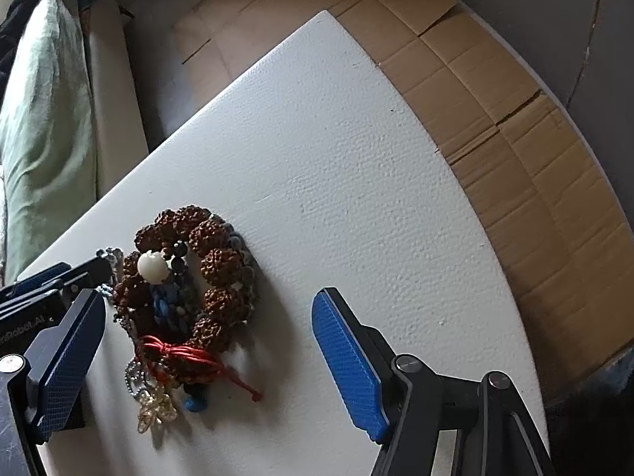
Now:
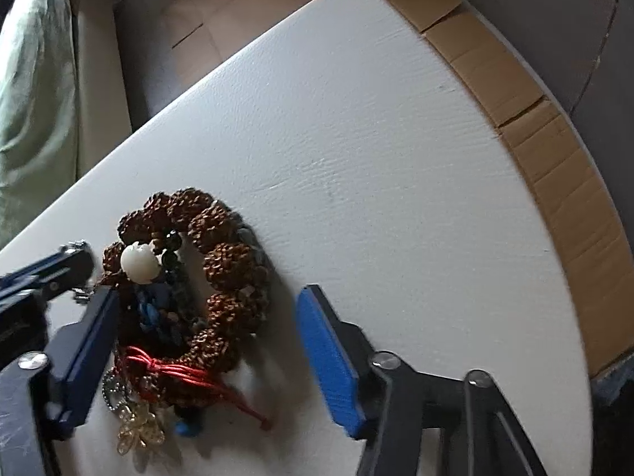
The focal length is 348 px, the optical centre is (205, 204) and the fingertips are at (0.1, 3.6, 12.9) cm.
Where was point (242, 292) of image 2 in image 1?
[232, 287]
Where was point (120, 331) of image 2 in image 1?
[138, 323]
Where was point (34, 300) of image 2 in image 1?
[57, 297]
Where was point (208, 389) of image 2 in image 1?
[208, 366]
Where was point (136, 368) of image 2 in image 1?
[152, 353]
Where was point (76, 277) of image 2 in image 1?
[94, 280]
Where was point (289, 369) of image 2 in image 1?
[274, 348]
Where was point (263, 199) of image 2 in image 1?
[252, 211]
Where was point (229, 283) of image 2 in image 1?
[220, 280]
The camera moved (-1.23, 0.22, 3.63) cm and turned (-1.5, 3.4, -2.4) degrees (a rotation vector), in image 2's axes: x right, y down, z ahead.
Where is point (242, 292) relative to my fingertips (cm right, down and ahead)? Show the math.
Same point in image 1: (232, 287)
Lens distortion: small
Without the rotation = (232, 287) rotated by (1.5, -3.4, 2.4) degrees = (208, 278)
Shift in x = 208 - 242 = -34 px
Pixels from centre = 208 - 205 = 3 px
Depth = (focal length · move right - pixels from centre · move ahead) / shift = (348 · (-1.23) - 3 · 3.63) / (-34) = (-428.04 - 10.89) / (-34) = -438.93 / (-34) = 12.9 cm
Right of the camera = (x - centre x) · depth / focal length = (242 - 205) · 12.9 / 348 = 1.4 cm
Down from the camera = (y - centre y) · depth / focal length = (292 - 204) · 12.9 / 348 = 3.3 cm
Offset = (right, down, depth) - fingertips = (1.4, 3.3, 12.9) - (0.1, 3.6, 12.9) = (1.3, -0.3, 0.0) cm
Would closing now pinch that exact spot? yes
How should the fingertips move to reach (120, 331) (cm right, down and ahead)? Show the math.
Same point in image 1: (138, 323)
Lens distortion: small
Without the rotation = (138, 323) rotated by (1.5, -3.4, 2.4) degrees = (112, 311)
Shift in y = 311 - 331 = -20 px
Pixels from centre = 311 - 204 = 107 px
Depth = (focal length · move down - pixels from centre · move ahead) / shift = (348 · 0.22 - 107 · 3.63) / (-20) = (76.56 - 388.41) / (-20) = -311.85 / (-20) = 15.6 cm
Right of the camera ≈ -4.1 cm
Down from the camera ≈ 6.1 cm
Offset = (right, down, depth) - fingertips = (-4.1, 6.1, 15.6) - (0.1, 3.6, 12.9) = (-4.2, 2.5, 2.7) cm
Would closing now pinch that exact spot? no
